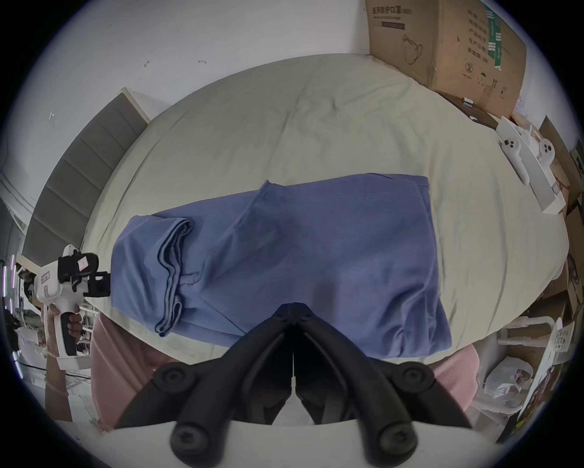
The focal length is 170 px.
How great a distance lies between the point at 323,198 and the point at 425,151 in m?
0.193

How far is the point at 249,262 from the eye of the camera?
0.149 meters

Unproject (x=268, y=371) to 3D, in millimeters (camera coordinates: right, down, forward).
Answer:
(-10, 59, 58)

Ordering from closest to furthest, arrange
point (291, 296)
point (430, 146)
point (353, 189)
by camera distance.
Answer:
point (291, 296), point (353, 189), point (430, 146)

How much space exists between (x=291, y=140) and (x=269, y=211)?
0.145 meters

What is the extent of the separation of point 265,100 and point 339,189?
0.355 m

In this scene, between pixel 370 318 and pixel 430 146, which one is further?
pixel 430 146

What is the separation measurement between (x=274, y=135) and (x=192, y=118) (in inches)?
15.32

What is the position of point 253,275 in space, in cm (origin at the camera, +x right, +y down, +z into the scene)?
(-3.3, 3.5, 14.4)

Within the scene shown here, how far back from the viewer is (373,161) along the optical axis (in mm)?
194

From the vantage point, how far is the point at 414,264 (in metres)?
0.109

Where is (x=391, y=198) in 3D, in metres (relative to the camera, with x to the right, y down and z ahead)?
(0.089, -0.032, 0.136)

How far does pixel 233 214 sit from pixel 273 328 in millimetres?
142

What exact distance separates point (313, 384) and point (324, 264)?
0.087 metres

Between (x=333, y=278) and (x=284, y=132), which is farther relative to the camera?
(x=284, y=132)

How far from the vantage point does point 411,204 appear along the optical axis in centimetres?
13.1

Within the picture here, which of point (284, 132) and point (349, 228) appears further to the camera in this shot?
point (284, 132)

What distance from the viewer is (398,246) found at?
11.7 cm

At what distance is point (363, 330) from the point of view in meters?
0.107

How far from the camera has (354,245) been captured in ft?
0.427

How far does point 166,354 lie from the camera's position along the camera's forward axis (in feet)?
0.475

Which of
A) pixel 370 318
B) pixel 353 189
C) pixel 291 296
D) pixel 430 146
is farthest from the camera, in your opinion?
pixel 430 146

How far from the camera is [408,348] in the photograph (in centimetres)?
9.4
